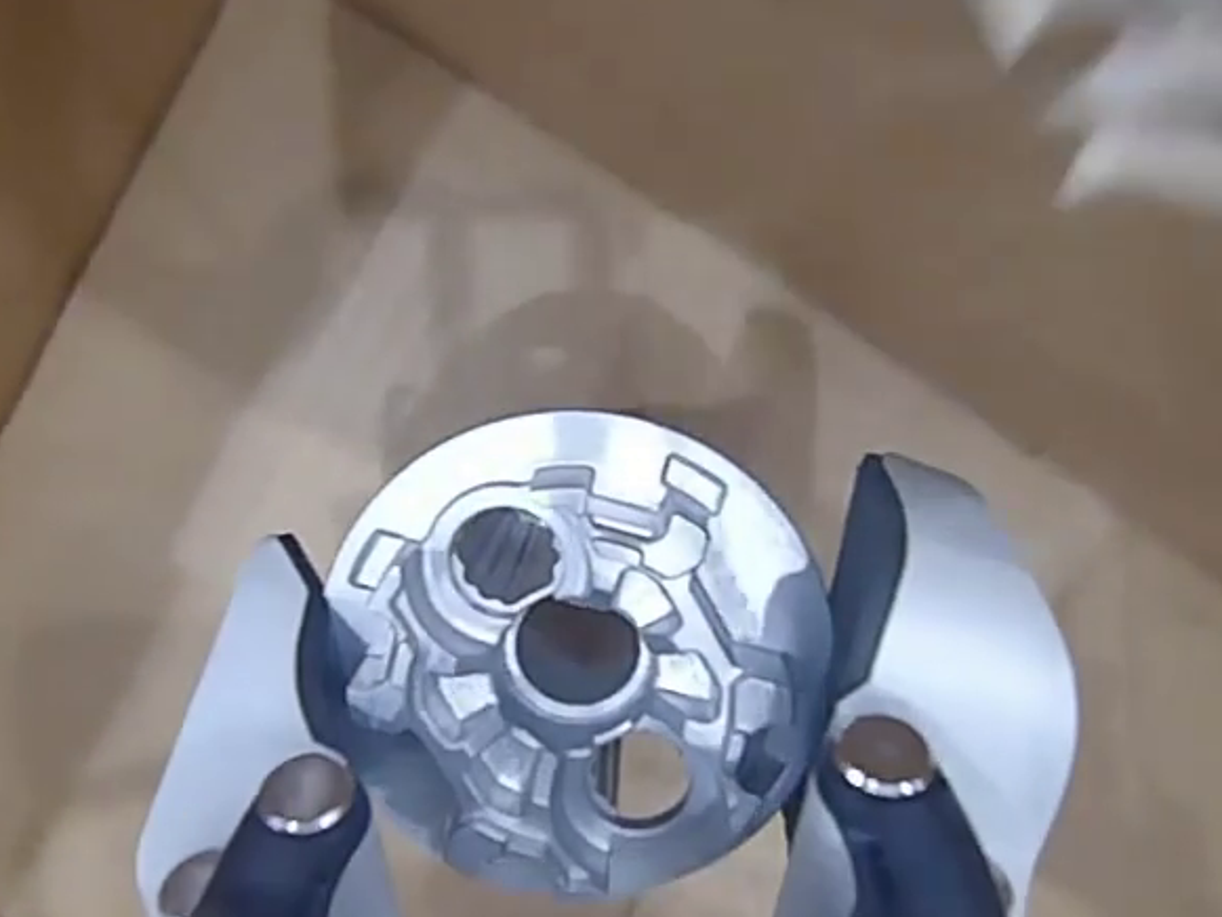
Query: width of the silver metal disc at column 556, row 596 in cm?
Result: ~5.3 cm
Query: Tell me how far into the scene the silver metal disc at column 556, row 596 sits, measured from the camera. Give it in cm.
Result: ~11.3 cm
